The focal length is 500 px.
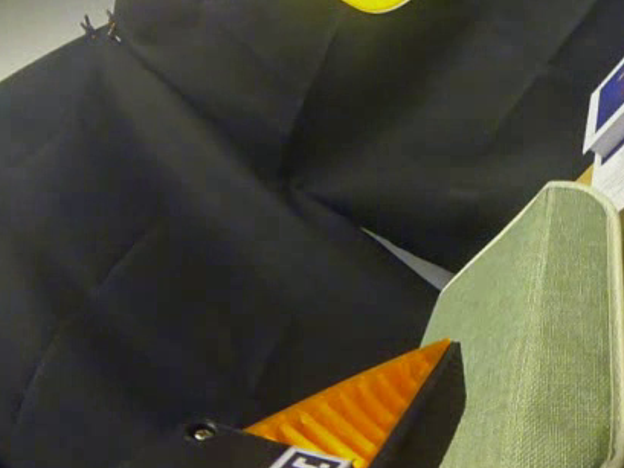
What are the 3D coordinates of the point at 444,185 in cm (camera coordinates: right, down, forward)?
(29.1, -12.3, 106.5)

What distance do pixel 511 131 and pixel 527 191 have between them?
0.161 meters

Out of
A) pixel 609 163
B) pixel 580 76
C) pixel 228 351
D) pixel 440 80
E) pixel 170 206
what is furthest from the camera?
pixel 170 206

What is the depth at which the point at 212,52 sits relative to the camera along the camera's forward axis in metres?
1.182

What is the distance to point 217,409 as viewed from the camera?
0.937 metres

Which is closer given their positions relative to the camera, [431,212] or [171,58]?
[431,212]

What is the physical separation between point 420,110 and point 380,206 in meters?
0.325

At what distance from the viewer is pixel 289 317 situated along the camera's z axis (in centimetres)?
108.0

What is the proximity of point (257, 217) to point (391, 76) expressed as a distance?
1.591 ft

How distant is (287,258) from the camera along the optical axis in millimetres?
1153

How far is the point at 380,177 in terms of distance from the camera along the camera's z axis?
3.771 feet

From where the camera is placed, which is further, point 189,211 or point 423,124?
point 189,211

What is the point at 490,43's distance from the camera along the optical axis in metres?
0.784

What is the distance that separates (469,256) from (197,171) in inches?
27.94

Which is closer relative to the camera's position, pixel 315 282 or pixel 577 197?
pixel 577 197

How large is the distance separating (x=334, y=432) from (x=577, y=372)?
170 millimetres

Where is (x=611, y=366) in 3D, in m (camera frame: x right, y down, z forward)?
(0.144, 0.086, 0.221)

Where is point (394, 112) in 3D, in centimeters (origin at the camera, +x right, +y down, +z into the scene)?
(16.5, -28.6, 100.5)

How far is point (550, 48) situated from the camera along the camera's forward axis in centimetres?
72.5

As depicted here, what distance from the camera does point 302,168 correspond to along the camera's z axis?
1.274m

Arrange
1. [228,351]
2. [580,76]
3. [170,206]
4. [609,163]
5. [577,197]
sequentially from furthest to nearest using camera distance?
1. [170,206]
2. [228,351]
3. [580,76]
4. [609,163]
5. [577,197]

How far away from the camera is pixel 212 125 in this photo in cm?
130.1

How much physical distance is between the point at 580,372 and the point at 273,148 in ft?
3.715
